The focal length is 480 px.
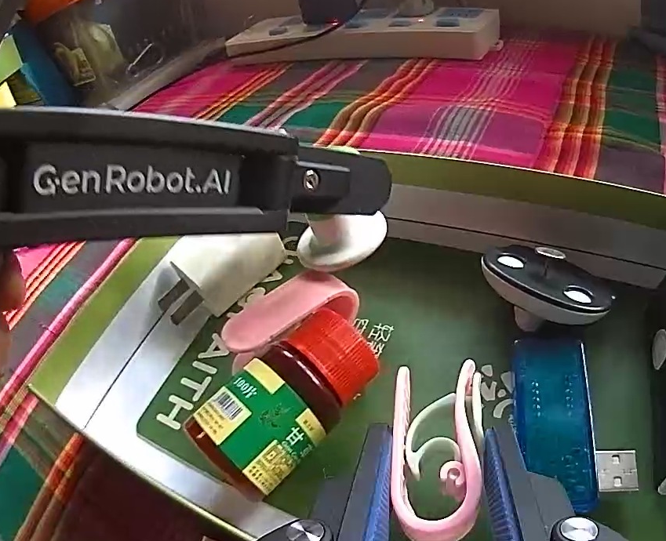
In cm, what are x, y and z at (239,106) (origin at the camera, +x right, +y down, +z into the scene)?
(-7.8, -13.0, 36.6)

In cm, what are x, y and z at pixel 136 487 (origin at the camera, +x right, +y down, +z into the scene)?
(-7.5, 7.4, 15.2)

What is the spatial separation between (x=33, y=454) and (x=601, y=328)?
239 mm

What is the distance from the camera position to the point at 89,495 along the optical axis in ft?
0.503

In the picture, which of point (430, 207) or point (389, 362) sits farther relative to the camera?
point (430, 207)

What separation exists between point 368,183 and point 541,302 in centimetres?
6.4

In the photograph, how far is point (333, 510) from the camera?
85mm

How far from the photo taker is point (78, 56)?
19.56 inches

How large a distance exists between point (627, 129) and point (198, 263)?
24.4 centimetres

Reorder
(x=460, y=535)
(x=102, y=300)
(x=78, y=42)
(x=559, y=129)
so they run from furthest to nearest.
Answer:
(x=78, y=42)
(x=559, y=129)
(x=102, y=300)
(x=460, y=535)

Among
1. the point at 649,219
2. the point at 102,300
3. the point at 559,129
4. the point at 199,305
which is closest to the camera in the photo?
the point at 649,219

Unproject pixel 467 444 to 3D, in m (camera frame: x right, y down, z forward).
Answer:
(0.033, 0.044, 0.112)

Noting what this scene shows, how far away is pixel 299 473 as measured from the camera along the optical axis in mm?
140

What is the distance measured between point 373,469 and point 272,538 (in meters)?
0.030

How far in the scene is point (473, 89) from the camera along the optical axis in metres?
0.303

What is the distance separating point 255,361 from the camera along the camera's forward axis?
0.135m

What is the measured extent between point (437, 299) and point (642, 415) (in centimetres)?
8.4

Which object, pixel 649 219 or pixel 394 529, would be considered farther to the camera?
pixel 649 219

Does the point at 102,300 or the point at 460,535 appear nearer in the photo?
the point at 460,535

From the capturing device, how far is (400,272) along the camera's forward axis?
0.190 m

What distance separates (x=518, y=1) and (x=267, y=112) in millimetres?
262

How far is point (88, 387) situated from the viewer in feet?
0.569

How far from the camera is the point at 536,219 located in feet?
0.562
